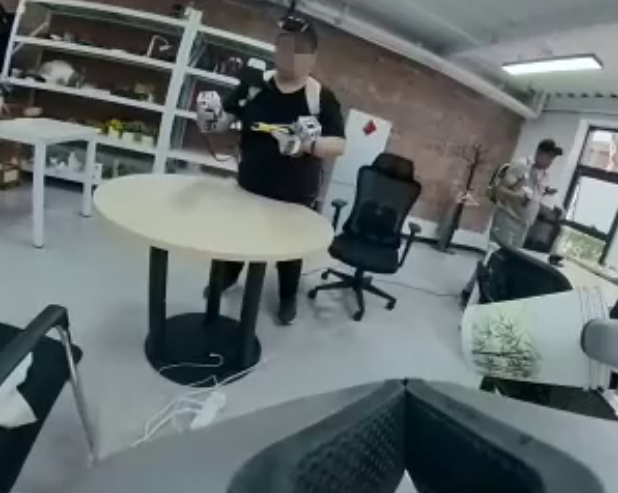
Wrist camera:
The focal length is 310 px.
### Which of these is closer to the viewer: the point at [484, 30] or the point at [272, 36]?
The point at [484, 30].

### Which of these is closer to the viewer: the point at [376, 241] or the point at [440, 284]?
The point at [376, 241].

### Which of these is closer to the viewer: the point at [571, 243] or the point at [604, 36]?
The point at [604, 36].

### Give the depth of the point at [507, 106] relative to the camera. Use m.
About 4.07 meters.

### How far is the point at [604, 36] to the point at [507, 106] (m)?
About 2.49 meters.

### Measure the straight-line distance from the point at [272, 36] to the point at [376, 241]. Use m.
About 2.73 meters.

